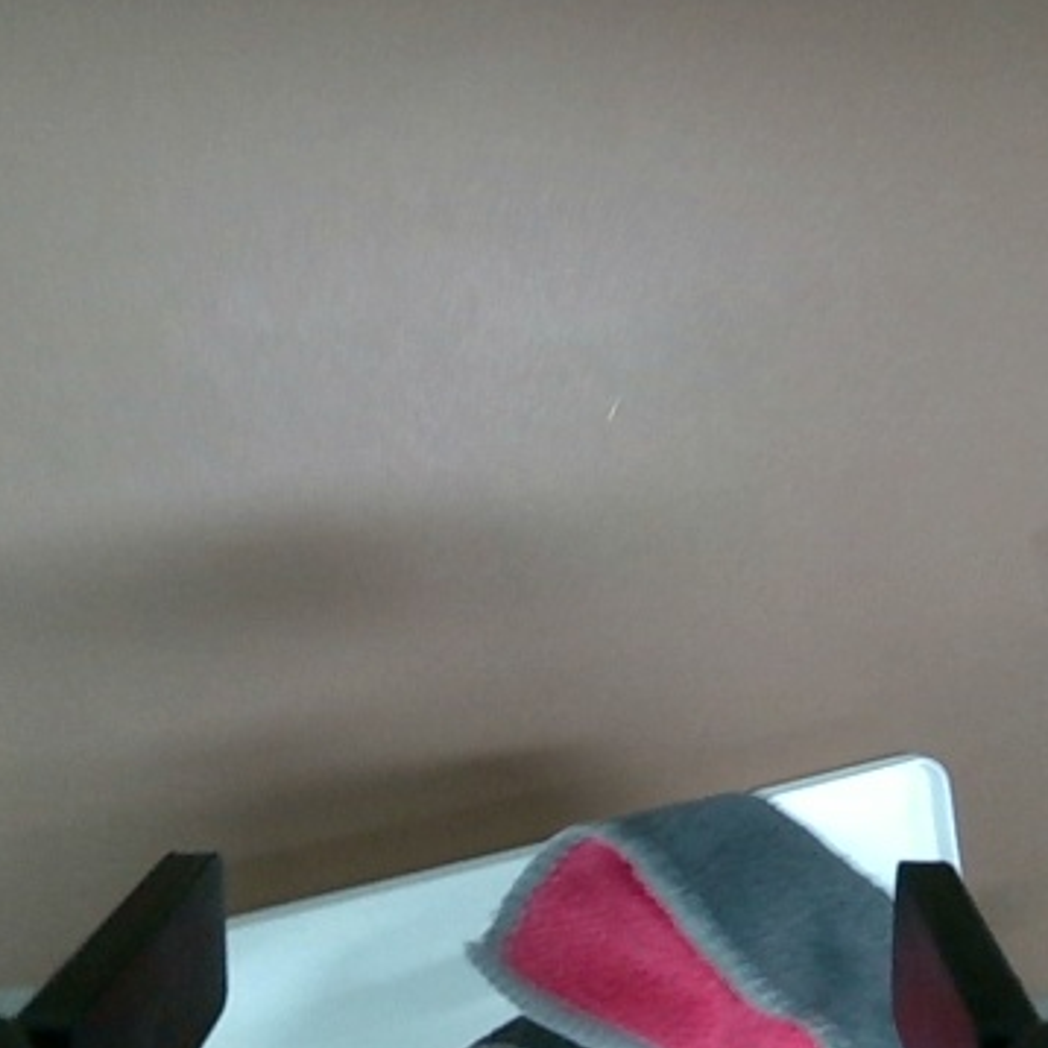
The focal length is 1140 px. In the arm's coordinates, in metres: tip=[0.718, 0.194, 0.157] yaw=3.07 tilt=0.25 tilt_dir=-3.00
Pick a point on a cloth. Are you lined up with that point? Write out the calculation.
Cloth: pixel (689, 952)
Going straight down, the gripper lands at: (461, 653)
Error right in the image ≈ 0.030 m
Error up in the image ≈ -0.034 m
Image right, in the arm's axes = (cos(yaw), sin(yaw)) = (cos(3.07), sin(3.07)) = (-0.997, 0.072)
Image up, in the arm's axes = (-sin(yaw), cos(yaw)) = (-0.072, -0.997)
Move = error right * image right + error up * image up = 0.030 * (-0.997, 0.072) + (-0.034) * (-0.072, -0.997) = (-0.027, 0.036) m
New position = tip + move = (0.718, 0.194) + (-0.027, 0.036) = (0.691, 0.230) m
Length of the move = sqrt((-0.027)^2 + 0.036^2) = 0.045 m
Lined up (within 0.02 m)? 0.045 >= 0.02, so no
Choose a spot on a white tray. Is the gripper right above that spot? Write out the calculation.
White tray: pixel (355, 993)
Going straight down, the gripper lands at: (461, 653)
Error right in the image ≈ -0.033 m
Error up in the image ≈ -0.094 m
Image right, in the arm's axes = (cos(yaw), sin(yaw)) = (cos(3.07), sin(3.07)) = (-0.997, 0.072)
Image up, in the arm's axes = (-sin(yaw), cos(yaw)) = (-0.072, -0.997)
Move = error right * image right + error up * image up = -0.033 * (-0.997, 0.072) + (-0.094) * (-0.072, -0.997) = (0.040, 0.091) m
New position = tip + move = (0.718, 0.194) + (0.040, 0.091) = (0.758, 0.285) m
Length of the move = sqrt(0.040^2 + 0.091^2) = 0.099 m
Lined up (within 0.02 m)? 0.099 >= 0.02, so no
